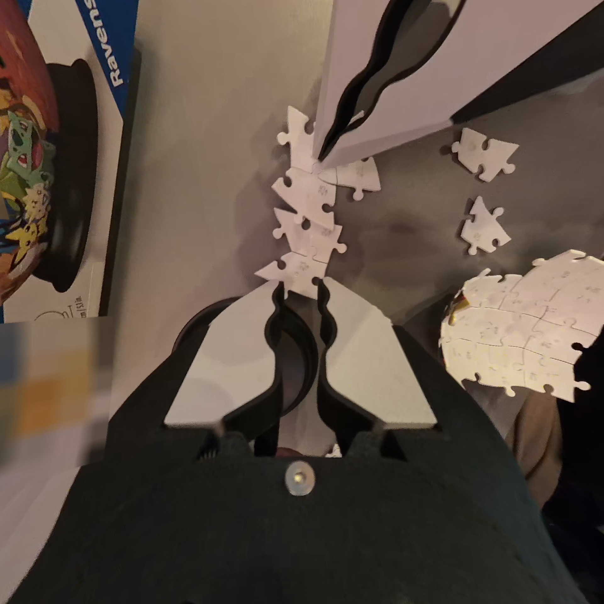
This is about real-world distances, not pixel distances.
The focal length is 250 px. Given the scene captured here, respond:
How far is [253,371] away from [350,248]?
108 millimetres

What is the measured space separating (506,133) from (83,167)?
0.23m

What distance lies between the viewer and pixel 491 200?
0.553ft

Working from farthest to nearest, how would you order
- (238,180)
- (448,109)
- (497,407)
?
(497,407)
(238,180)
(448,109)

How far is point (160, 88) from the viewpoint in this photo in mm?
119

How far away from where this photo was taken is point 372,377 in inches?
2.90

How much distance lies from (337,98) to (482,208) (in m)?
0.12

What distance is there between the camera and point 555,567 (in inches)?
1.64

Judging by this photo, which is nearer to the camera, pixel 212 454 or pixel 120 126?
pixel 212 454

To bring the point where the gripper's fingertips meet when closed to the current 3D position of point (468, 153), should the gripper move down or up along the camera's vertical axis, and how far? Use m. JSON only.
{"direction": "up", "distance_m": 0.081}

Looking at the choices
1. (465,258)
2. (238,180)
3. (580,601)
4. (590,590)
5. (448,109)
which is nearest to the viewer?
(580,601)

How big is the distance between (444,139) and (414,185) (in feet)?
0.10

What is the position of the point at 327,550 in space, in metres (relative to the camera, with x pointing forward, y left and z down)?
(0.041, -0.004, 0.040)

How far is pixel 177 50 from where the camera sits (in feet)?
0.38

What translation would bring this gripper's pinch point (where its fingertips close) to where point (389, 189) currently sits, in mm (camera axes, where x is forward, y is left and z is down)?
(10, -52, -58)

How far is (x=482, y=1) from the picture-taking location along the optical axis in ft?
0.22

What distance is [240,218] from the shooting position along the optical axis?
0.14 m

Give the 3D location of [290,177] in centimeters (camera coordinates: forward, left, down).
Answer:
(13.9, 0.6, -6.9)

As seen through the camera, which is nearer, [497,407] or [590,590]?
[497,407]

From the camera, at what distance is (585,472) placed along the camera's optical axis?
22.7 cm

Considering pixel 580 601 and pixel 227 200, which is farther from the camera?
pixel 227 200

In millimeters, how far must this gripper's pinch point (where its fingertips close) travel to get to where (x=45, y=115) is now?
114

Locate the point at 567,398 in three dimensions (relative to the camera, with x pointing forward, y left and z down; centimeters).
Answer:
(17.3, -18.2, 6.6)

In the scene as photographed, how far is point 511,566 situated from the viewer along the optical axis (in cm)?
3.9

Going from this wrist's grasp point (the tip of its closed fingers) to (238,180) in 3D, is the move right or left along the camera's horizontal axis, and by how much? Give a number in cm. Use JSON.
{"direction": "left", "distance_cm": 3.4}

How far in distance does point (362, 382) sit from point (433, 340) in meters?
0.14

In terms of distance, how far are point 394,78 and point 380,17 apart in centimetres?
1.6
